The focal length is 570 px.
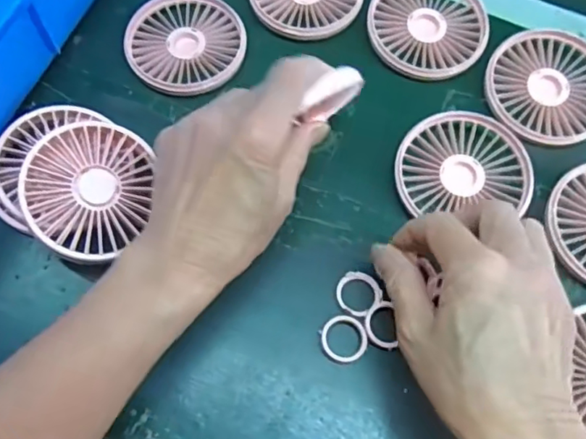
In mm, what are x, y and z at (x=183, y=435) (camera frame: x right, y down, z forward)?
(-64, 125, 329)

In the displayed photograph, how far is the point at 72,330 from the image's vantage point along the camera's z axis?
0.28 metres

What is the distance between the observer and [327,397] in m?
0.34

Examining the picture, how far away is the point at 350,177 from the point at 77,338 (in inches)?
8.25

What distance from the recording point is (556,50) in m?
0.43

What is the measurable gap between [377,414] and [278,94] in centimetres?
19.5

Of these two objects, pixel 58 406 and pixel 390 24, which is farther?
pixel 390 24

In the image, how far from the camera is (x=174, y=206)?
0.29 metres

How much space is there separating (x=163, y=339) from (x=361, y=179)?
7.23 inches

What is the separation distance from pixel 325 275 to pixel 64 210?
16.6cm

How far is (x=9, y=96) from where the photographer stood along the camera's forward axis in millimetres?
371

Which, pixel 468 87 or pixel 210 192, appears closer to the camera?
pixel 210 192

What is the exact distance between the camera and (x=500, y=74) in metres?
0.42

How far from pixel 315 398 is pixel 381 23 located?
0.895 ft

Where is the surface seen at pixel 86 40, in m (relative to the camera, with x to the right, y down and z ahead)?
(-0.158, -0.137, 0.422)

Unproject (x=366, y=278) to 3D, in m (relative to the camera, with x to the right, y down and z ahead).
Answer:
(0.046, 0.037, 0.367)

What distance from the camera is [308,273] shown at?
14.41 inches

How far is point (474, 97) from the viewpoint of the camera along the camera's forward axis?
0.42 metres

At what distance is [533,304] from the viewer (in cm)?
27.2

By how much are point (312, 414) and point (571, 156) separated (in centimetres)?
25.4

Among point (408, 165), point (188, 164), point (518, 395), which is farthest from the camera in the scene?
point (408, 165)

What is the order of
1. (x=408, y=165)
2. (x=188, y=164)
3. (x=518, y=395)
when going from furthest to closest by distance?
(x=408, y=165)
(x=188, y=164)
(x=518, y=395)

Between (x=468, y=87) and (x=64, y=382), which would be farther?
(x=468, y=87)
